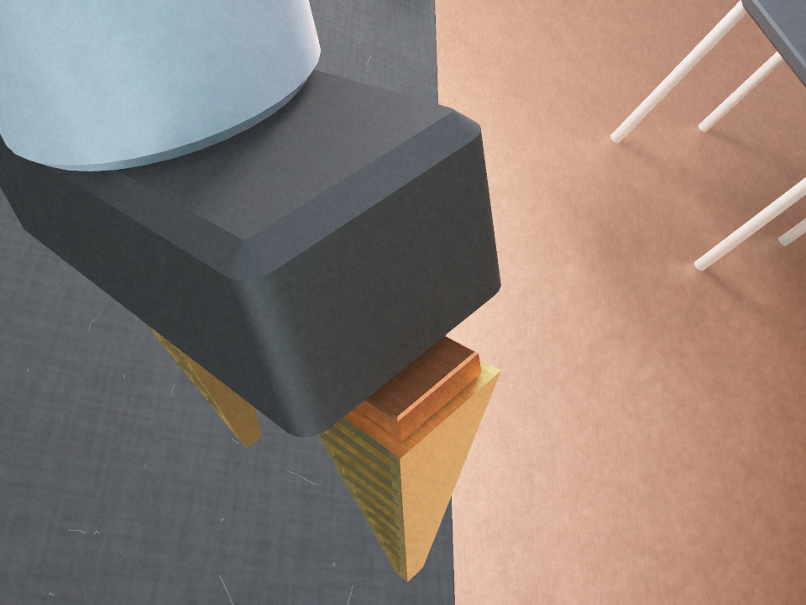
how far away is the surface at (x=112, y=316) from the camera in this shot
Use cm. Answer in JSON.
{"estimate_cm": 51.8}
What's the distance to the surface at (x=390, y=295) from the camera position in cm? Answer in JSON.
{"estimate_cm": 13.6}
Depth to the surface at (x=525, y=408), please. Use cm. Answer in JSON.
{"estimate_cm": 144.8}
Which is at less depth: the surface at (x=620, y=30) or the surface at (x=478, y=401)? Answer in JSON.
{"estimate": "surface at (x=478, y=401)"}
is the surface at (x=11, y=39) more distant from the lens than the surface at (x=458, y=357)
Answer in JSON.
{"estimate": false}
